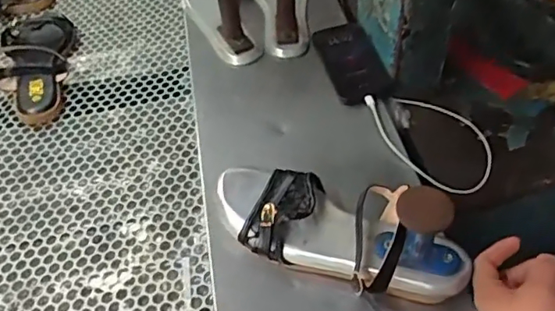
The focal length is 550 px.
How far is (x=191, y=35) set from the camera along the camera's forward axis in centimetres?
82.0

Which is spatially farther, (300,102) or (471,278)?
(300,102)

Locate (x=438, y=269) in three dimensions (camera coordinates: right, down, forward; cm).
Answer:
(14.3, 10.1, 48.2)

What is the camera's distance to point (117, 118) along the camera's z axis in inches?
29.20

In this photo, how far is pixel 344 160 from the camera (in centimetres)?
64.5

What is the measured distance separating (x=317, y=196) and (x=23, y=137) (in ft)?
1.392

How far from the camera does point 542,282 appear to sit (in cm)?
43.2

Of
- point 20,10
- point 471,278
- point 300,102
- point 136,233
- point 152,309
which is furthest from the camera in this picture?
point 20,10

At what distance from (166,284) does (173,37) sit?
1.376ft

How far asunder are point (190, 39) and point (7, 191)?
0.328 metres

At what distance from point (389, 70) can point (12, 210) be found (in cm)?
48.8

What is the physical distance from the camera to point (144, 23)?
34.88 inches

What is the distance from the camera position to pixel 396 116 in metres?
0.685

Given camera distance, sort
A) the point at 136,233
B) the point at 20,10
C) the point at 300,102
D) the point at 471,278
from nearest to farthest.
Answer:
1. the point at 471,278
2. the point at 136,233
3. the point at 300,102
4. the point at 20,10

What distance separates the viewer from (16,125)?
746 mm

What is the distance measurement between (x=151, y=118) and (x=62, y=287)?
0.252 m

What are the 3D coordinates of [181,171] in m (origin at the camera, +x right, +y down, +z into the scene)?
(-0.116, 0.019, 0.661)

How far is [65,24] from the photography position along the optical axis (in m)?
0.873

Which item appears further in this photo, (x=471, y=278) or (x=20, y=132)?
(x=20, y=132)

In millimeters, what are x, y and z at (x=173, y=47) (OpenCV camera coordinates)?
(-156, -162, 827)

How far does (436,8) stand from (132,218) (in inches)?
16.38

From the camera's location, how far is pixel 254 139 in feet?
2.183

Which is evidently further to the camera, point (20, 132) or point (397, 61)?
point (20, 132)
